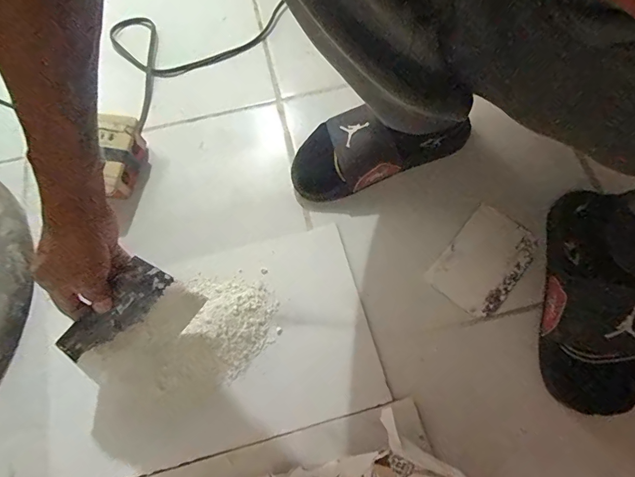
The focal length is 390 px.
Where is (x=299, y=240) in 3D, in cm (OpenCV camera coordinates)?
(-2.4, 0.2, 52.8)

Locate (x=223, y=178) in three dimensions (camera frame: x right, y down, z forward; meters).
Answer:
(-0.139, -0.089, 0.572)

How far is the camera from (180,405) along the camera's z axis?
44.8 centimetres

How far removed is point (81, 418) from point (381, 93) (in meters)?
0.498

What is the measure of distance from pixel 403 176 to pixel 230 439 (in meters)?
0.402

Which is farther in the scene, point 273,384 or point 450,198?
point 450,198

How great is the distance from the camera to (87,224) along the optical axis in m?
0.352

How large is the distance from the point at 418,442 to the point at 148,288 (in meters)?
0.341

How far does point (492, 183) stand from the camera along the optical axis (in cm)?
54.5

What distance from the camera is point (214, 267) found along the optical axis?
512 millimetres

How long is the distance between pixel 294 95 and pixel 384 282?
1.085 ft

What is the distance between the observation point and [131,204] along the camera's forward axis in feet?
1.826

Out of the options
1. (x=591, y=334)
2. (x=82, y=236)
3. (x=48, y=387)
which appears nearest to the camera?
(x=82, y=236)

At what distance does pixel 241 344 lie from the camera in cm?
46.5

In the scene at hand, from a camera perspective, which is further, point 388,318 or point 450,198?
point 450,198

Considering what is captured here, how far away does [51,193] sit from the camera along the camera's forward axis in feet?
1.056

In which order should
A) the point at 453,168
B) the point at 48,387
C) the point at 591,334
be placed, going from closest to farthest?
the point at 591,334 < the point at 48,387 < the point at 453,168

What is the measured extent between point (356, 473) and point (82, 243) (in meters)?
0.335

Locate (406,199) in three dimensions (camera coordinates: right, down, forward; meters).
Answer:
(0.126, -0.054, 0.542)

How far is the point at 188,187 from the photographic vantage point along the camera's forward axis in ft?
1.838

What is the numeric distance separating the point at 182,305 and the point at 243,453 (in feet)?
0.592

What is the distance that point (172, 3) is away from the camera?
31.47 inches

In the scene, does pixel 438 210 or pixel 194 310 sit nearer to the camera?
pixel 194 310
